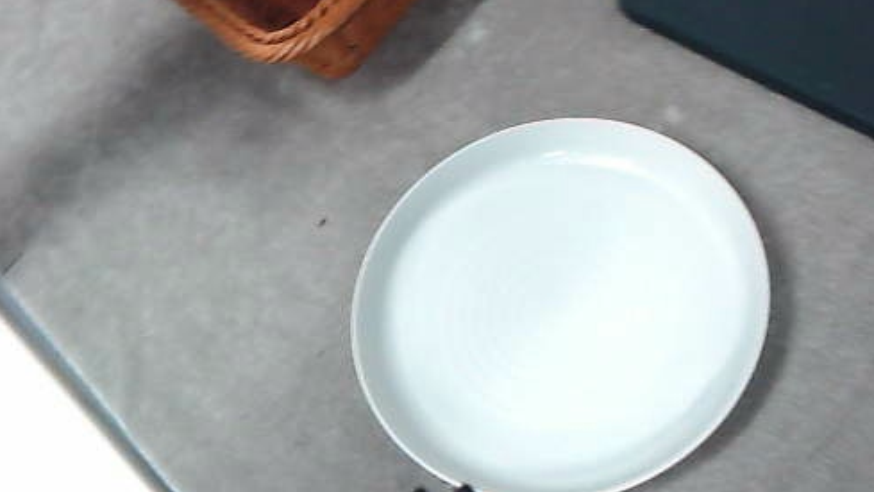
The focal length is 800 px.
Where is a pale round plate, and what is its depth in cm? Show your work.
Location: (558, 326)
Edges: (352, 311), (767, 311)
Size in the image = 767 - 352 = 415 px
True size: about 18.5 cm
Distance = focal length * true size / size in the image = 800 * 18.5 / 415 = 35.7 cm
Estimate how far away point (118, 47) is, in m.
0.56
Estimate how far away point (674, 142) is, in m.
0.37
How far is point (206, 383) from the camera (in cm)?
42.5
